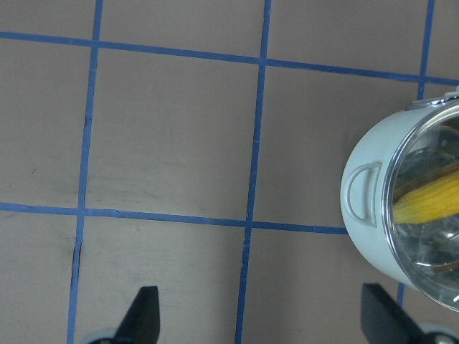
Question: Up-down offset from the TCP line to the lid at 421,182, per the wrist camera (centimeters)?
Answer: 1.4 centimeters up

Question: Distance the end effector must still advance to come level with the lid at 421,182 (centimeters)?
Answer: About 29.0 centimeters

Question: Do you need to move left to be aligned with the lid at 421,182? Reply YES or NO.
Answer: NO

